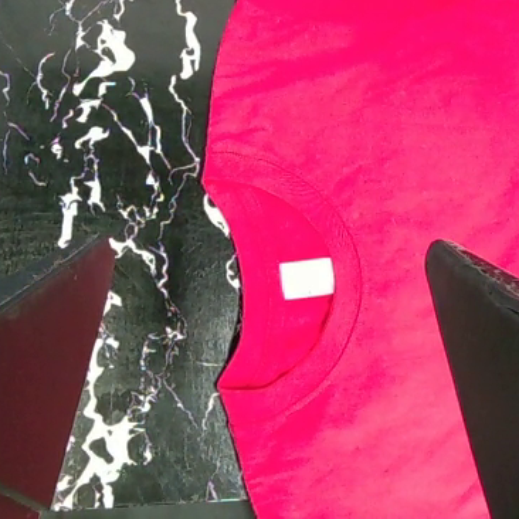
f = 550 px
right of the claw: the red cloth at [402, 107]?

Yep

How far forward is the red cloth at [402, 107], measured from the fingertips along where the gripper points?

9.3 in

